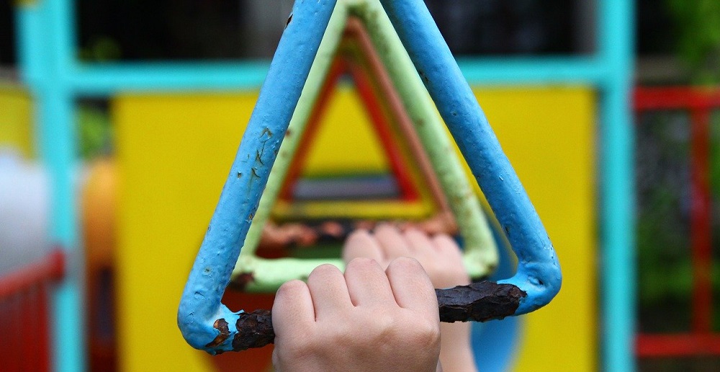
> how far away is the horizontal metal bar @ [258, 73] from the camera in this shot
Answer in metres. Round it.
Approx. 1.9m.
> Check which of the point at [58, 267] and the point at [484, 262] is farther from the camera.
The point at [58, 267].
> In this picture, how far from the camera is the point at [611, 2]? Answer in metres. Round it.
Approx. 2.0m.
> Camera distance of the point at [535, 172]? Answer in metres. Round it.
Approx. 2.0m.
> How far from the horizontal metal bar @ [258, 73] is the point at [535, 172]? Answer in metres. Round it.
Approx. 0.5m.
